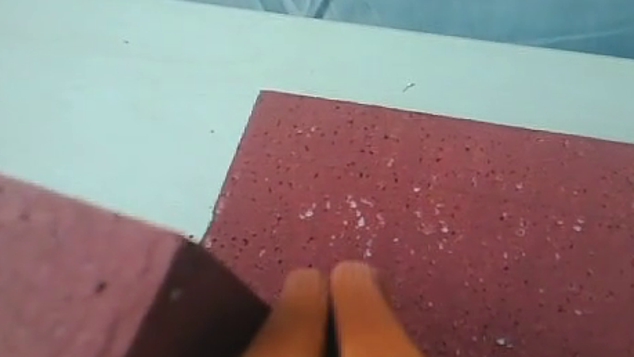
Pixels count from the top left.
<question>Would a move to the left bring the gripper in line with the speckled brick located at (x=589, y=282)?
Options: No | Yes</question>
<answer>No</answer>
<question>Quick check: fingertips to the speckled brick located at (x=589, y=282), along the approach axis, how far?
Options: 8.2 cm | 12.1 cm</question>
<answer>12.1 cm</answer>
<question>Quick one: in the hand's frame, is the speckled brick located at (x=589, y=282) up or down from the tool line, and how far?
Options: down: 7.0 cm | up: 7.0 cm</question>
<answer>down: 7.0 cm</answer>
